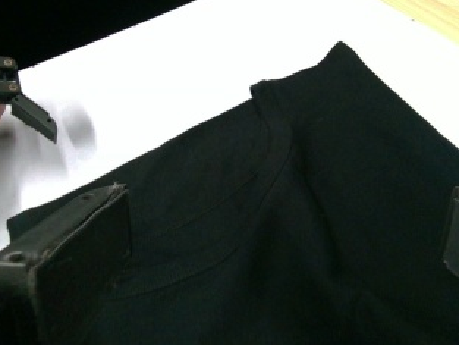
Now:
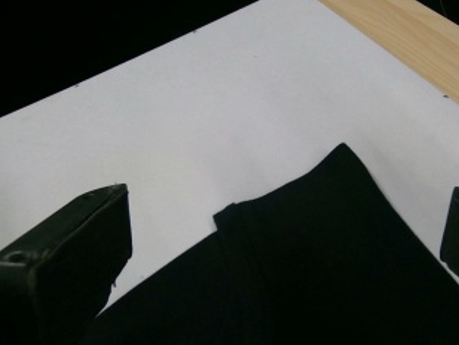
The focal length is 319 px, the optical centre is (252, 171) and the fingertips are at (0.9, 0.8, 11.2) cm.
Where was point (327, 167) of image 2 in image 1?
[331, 60]
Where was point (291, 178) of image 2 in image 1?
[306, 67]
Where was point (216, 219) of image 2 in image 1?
[252, 89]
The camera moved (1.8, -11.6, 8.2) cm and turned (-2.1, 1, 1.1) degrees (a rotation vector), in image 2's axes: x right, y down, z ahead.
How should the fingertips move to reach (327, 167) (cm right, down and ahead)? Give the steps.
Match in image 1: (331, 60)
Lens distortion: small
With the camera's turn undone = (331, 60) rotated by (2.1, -1, -1.1) degrees = (324, 46)
Parallax in y = 46 - 167 = -121 px
Pixels from centre = 46 - 171 = -125 px
Depth = (focal length * move down - pixels from centre * move ahead) / parallax = (319 * (-11.6) - (-125) * 8.2) / (-121) = (-3700.4 - (-1025)) / (-121) = -2675.4 / (-121) = 22.1 cm
Right of the camera = (x - centre x) * depth / focal length = (327 - 252) * 22.1 / 319 = 5.2 cm
Down from the camera = (y - centre y) * depth / focal length = (167 - 171) * 22.1 / 319 = -0.3 cm
Offset = (right, down, depth) - fingertips = (5.2, -0.3, 22.1) - (0.9, 0.8, 11.2) = (4.3, -1.1, 10.9) cm
Is that point where the fingertips would close? no
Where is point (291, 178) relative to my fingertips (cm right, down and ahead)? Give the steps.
Match in image 1: (306, 67)
Lens distortion: small
With the camera's turn undone = (306, 67) rotated by (2.1, -1, -1.1) degrees = (299, 53)
Parallax in y = 53 - 178 = -125 px
Pixels from centre = 53 - 171 = -118 px
Depth = (focal length * move down - pixels from centre * move ahead) / parallax = (319 * (-11.6) - (-118) * 8.2) / (-125) = (-3700.4 - (-967.6)) / (-125) = -2732.8 / (-125) = 21.9 cm
Right of the camera = (x - centre x) * depth / focal length = (291 - 252) * 21.9 / 319 = 2.7 cm
Down from the camera = (y - centre y) * depth / focal length = (178 - 171) * 21.9 / 319 = 0.5 cm
Offset = (right, down, depth) - fingertips = (2.7, 0.5, 21.9) - (0.9, 0.8, 11.2) = (1.8, -0.3, 10.7) cm
Is that point where the fingertips would close? no
